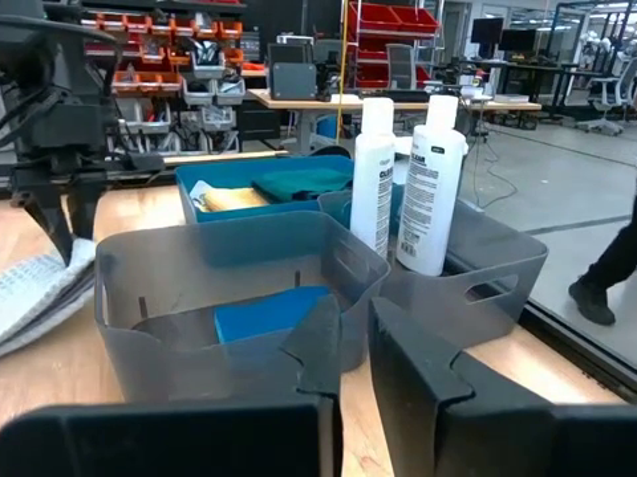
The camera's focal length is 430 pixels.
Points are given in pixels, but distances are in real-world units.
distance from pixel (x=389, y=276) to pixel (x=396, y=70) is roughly 3.836 m
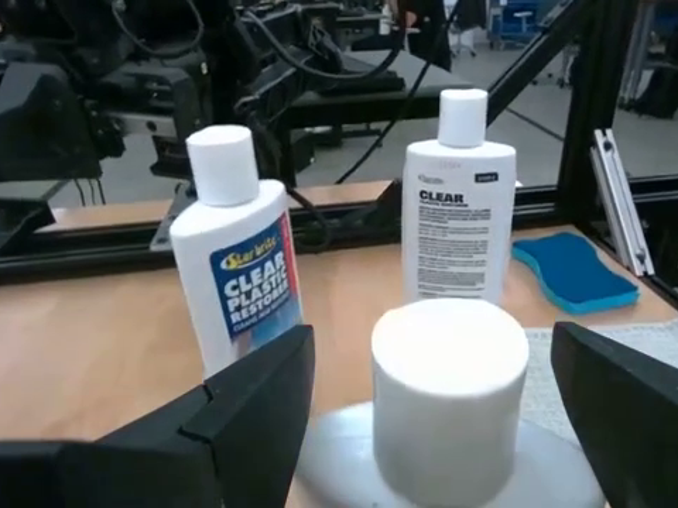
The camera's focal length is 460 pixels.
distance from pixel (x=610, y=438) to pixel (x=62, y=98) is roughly 0.274 m
